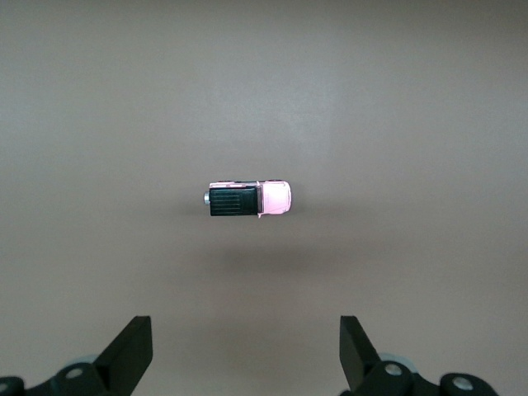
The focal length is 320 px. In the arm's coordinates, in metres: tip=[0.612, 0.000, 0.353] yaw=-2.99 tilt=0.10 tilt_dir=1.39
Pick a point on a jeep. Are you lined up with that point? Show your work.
Jeep: at (248, 199)
Where the gripper would land: (267, 200)
Error right in the picture ~ -0.019 m
Error up in the picture ~ 0.020 m
Picture right, in the arm's axes = (cos(yaw), sin(yaw)) = (cos(-2.99), sin(-2.99)) = (-0.989, -0.151)
Picture up, in the arm's axes = (-sin(yaw), cos(yaw)) = (0.151, -0.989)
Move = error right * picture right + error up * picture up = -0.019 * (-0.989, -0.151) + 0.020 * (0.151, -0.989) = (0.022, -0.017) m
Goal = tip + move = (0.612, 0.000) + (0.022, -0.017) = (0.634, -0.017) m
Distance to move = sqrt(0.022**2 + (-0.017)**2) = 0.028 m
Lined up (within 0.02 m)? 0.028 >= 0.02, so no
